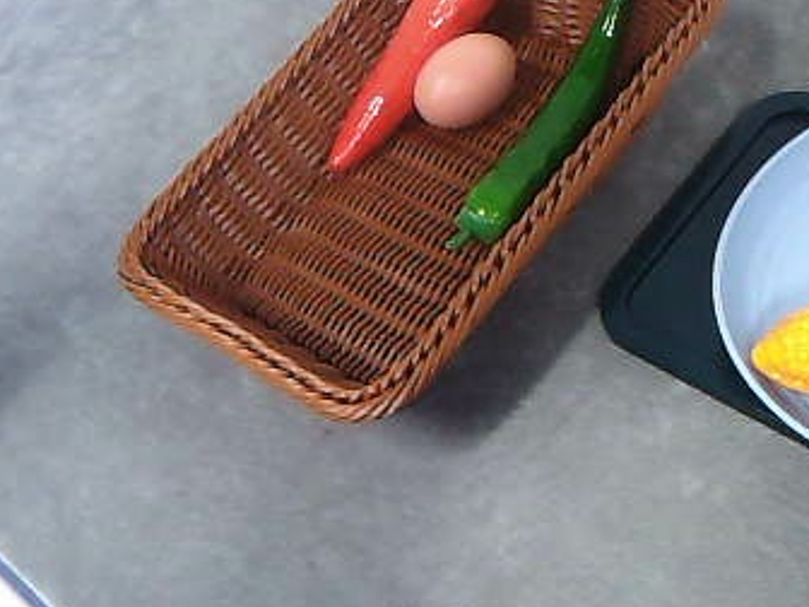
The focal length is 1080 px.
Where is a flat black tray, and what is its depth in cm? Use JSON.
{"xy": [656, 283], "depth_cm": 50.4}
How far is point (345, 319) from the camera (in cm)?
54.0
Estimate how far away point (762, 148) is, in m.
0.526
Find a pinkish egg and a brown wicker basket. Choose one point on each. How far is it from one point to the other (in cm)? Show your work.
Pinkish egg: at (468, 80), depth ≈ 55.0 cm
Brown wicker basket: at (333, 258), depth ≈ 56.2 cm
Offset in the image plane ≈ 11.3 cm
Depth offset = 56.2 - 55.0 = 1.2 cm
Straight-line distance = √(offset in the image plane² + depth offset²) = √(11.3² + 1.2²) = 11.4 cm
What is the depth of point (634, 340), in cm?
49.0
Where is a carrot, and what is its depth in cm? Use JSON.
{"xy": [415, 22], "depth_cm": 56.5}
